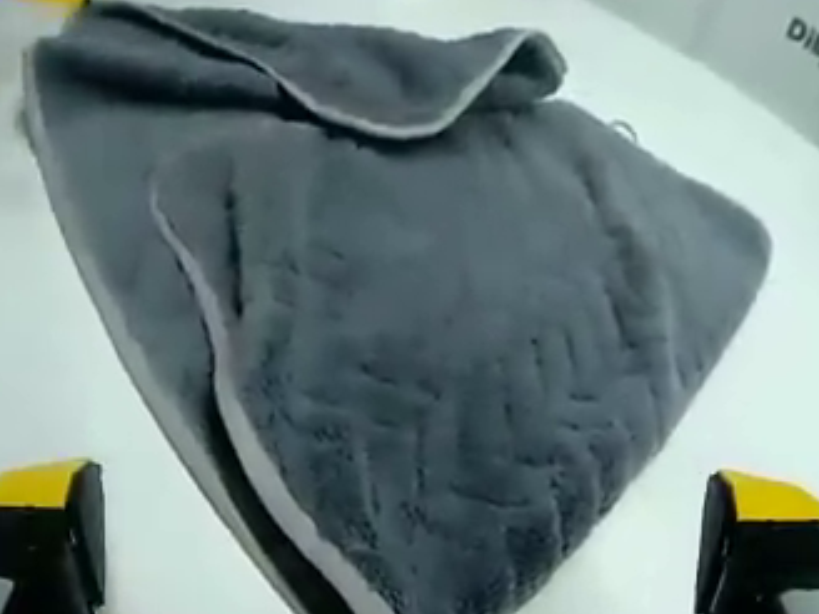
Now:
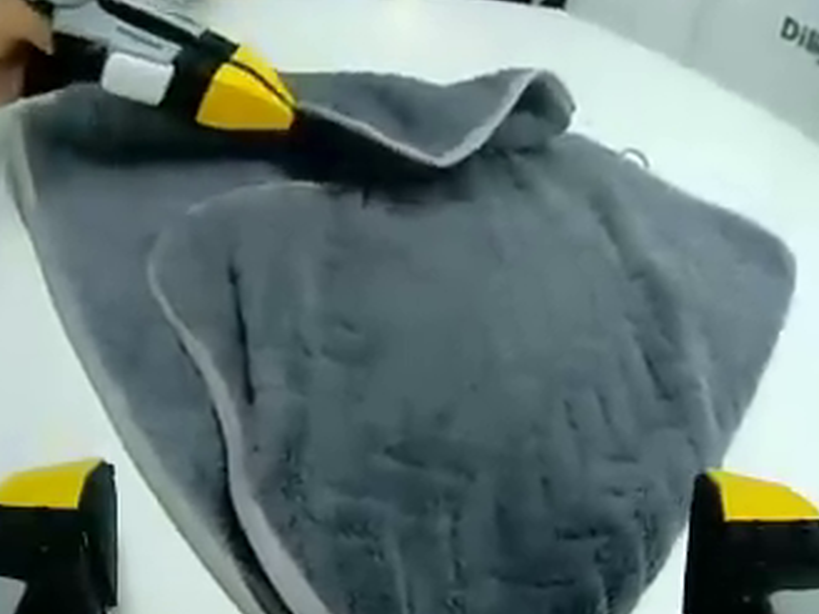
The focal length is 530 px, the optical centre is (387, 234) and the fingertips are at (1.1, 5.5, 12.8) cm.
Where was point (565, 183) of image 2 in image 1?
[551, 144]
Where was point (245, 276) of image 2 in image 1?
[241, 202]
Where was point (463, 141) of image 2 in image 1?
[453, 95]
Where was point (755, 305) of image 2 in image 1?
[728, 276]
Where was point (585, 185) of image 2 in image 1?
[570, 148]
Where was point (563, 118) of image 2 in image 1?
[553, 80]
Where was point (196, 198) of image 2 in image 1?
[197, 132]
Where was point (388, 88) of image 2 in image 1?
[386, 42]
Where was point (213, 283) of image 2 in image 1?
[209, 208]
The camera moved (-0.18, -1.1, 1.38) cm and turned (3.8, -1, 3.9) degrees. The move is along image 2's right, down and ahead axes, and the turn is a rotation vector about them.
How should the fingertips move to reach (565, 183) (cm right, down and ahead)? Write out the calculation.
Match in image 1: (551, 144)
Lens distortion: too large to triangulate
Depth ≈ 29.6 cm
Right of the camera ≈ 10.4 cm
Down from the camera ≈ -3.0 cm
Offset = (right, down, depth) - fingertips = (10.4, -3.0, 29.6) - (1.1, 5.5, 12.8) = (9.3, -8.5, 16.8) cm
Would the fingertips close on that exact spot? no
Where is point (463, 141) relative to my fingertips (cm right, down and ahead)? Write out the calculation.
Match in image 1: (453, 95)
Lens distortion: too large to triangulate
Depth ≈ 26.9 cm
Right of the camera = (x - centre x) · depth / focal length = (463 - 387) · 26.9 / 530 = 3.9 cm
Down from the camera = (y - centre y) · depth / focal length = (141 - 234) · 26.9 / 530 = -4.7 cm
Offset = (right, down, depth) - fingertips = (3.9, -4.7, 26.9) - (1.1, 5.5, 12.8) = (2.8, -10.2, 14.1) cm
Would the fingertips close on that exact spot? no
